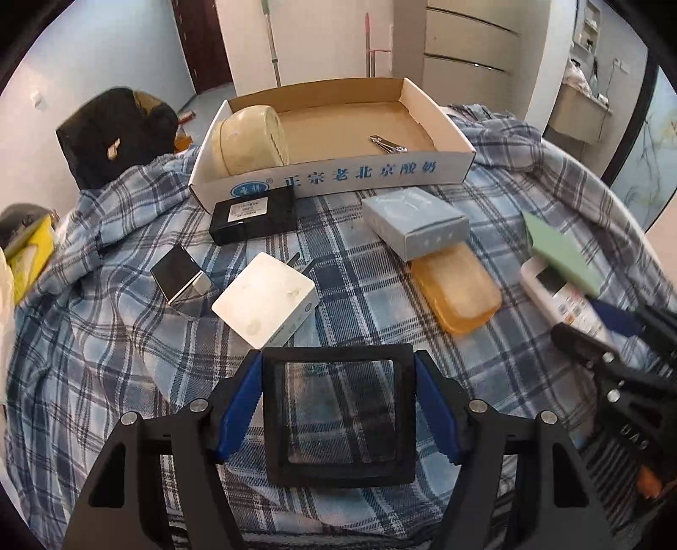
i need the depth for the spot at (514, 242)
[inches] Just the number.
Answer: 7.0
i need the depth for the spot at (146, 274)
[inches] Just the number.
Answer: 7.0
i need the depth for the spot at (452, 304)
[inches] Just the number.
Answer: 5.3
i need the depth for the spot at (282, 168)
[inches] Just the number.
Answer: 6.8
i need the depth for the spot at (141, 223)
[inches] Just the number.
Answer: 8.0
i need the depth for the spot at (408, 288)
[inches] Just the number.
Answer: 6.4
